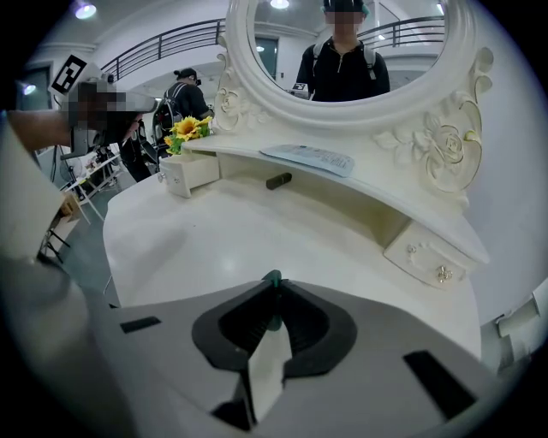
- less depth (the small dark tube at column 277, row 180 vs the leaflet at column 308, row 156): The leaflet.
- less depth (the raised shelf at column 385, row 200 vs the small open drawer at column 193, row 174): The raised shelf.
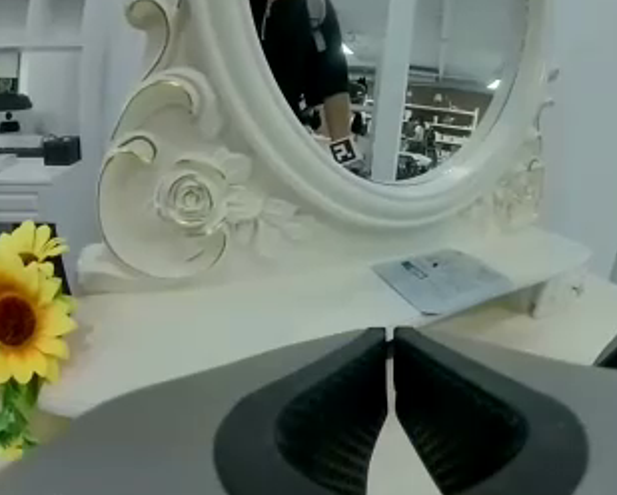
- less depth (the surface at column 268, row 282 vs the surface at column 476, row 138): The surface at column 268, row 282.
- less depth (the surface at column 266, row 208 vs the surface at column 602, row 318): The surface at column 266, row 208.
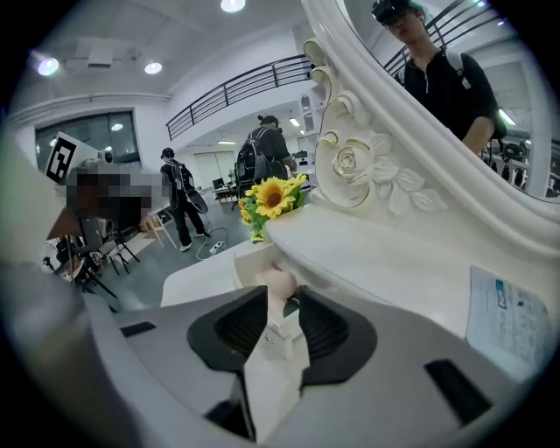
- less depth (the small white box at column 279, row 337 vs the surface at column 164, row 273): The small white box at column 279, row 337.
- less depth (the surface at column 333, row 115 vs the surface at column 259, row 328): The surface at column 259, row 328.
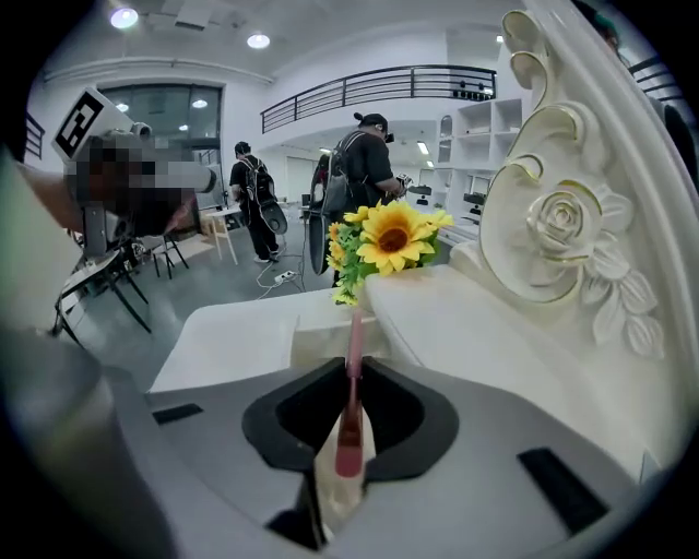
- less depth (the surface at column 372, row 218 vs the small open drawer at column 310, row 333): The small open drawer at column 310, row 333.
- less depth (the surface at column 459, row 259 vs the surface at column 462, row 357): The surface at column 462, row 357.
